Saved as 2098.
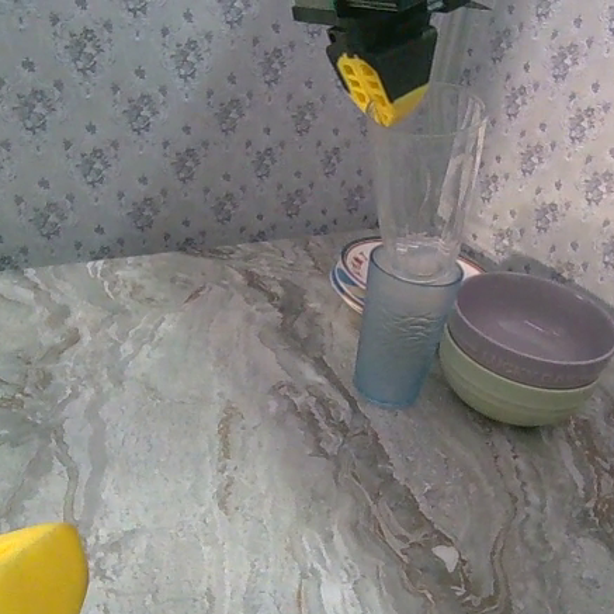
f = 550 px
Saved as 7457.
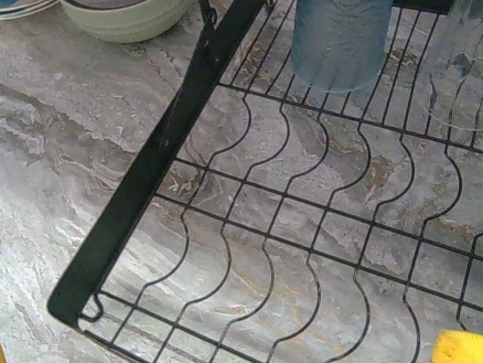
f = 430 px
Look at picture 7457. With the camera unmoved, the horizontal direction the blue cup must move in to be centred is left.
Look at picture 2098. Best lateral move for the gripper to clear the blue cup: left.
